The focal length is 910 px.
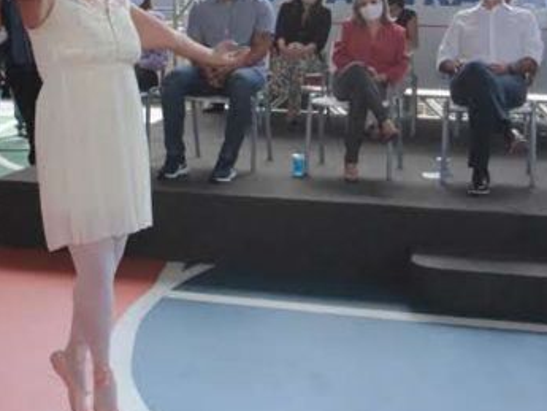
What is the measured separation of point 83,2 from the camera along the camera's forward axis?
249cm

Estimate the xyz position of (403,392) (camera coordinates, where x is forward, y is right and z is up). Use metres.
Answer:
(3.21, 0.45, -0.65)

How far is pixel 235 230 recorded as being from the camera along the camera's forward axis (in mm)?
4528

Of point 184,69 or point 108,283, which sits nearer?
point 108,283

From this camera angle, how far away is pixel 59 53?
96.1 inches

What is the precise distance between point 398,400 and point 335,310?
93 cm

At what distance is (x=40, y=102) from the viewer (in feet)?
8.20

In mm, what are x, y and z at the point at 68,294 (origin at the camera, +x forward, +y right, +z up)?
(4179, -946, -410)

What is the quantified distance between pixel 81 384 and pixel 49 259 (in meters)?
1.86

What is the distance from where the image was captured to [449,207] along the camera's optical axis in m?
4.25

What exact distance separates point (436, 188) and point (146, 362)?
1.97 m

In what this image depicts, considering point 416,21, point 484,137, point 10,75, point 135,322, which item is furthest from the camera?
point 416,21

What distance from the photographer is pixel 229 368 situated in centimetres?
338

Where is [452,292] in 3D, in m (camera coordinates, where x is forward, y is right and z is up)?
(4.01, 0.78, -0.38)

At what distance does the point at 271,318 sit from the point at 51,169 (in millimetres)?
1654

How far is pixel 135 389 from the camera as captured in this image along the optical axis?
3.20 m

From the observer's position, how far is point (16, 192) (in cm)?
475

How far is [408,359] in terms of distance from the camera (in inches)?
138

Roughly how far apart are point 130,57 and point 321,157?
298 centimetres

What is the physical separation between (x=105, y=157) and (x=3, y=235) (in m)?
2.57

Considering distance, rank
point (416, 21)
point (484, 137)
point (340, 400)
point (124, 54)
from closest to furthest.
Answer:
point (124, 54), point (340, 400), point (484, 137), point (416, 21)

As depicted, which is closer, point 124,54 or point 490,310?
point 124,54

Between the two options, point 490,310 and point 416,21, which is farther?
point 416,21
